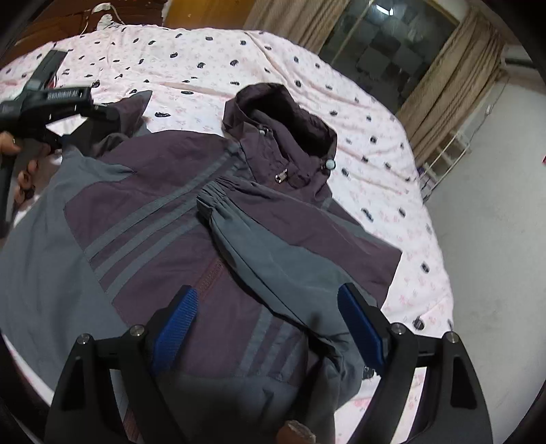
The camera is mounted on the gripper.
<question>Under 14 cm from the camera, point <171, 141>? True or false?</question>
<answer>False</answer>
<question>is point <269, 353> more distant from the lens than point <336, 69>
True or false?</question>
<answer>False</answer>
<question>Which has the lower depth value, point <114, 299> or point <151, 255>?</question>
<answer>point <114, 299></answer>
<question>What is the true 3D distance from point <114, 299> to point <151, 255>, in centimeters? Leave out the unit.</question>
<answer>5.0</answer>
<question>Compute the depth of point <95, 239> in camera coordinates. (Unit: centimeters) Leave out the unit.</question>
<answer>12.6</answer>
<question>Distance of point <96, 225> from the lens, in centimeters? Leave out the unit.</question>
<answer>13.1</answer>
